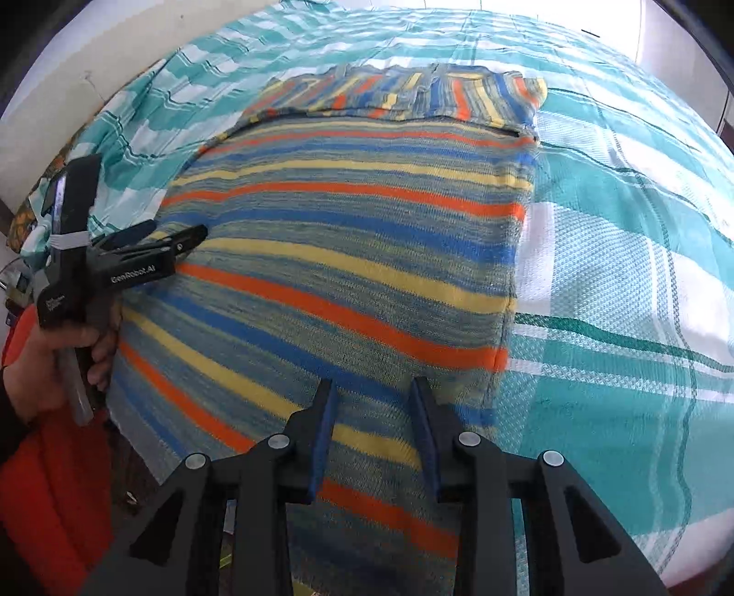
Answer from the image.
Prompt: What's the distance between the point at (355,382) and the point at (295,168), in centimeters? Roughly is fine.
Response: 16 cm.

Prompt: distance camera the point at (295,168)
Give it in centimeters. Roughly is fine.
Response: 18 cm.

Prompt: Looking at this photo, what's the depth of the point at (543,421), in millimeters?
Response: 82 mm.

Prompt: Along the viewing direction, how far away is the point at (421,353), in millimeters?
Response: 108 mm.

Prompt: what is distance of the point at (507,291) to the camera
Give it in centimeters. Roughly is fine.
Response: 11 cm.

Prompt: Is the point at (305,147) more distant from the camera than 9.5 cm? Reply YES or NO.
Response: YES.

